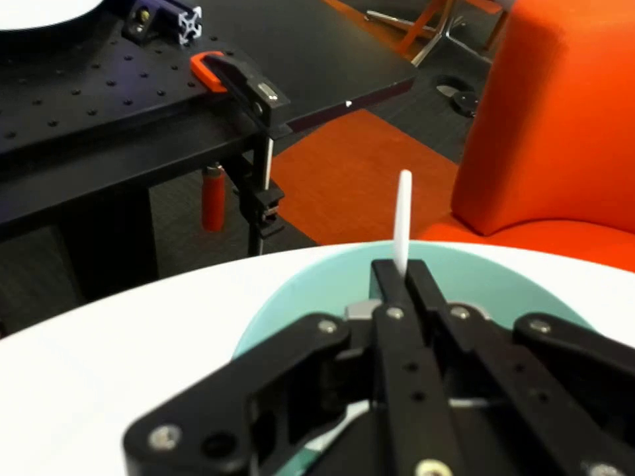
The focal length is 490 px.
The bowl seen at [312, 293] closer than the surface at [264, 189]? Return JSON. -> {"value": true}
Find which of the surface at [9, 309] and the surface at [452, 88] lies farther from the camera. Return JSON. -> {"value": "surface at [452, 88]"}
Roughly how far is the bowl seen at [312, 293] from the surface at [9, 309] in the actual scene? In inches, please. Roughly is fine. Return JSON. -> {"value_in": 39}
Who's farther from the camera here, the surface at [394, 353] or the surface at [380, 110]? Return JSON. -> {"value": "surface at [380, 110]"}
